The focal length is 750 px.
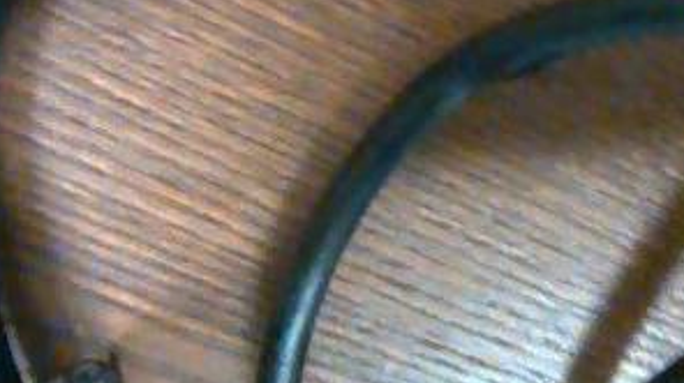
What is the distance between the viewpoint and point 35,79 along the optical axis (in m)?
0.096

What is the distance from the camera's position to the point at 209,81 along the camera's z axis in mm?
94

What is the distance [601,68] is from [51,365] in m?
0.081

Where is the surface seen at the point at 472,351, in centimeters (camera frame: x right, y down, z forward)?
(1.8, 2.2, 10.1)

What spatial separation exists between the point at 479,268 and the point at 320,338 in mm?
23

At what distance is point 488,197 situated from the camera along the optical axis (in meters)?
0.094

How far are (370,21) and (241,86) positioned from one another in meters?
0.017

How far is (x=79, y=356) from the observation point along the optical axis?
0.355 ft

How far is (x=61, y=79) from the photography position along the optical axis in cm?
9.6

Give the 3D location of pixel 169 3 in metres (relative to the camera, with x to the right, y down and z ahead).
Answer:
(-0.019, -0.022, 0.091)

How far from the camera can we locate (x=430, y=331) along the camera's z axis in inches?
3.97

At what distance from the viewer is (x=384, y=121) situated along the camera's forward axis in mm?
91

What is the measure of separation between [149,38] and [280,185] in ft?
0.076

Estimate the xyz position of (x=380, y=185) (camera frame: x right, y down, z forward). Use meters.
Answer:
(0.005, -0.001, 0.094)

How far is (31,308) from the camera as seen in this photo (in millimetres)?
107

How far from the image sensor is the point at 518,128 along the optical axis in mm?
90

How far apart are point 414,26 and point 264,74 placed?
0.74 inches
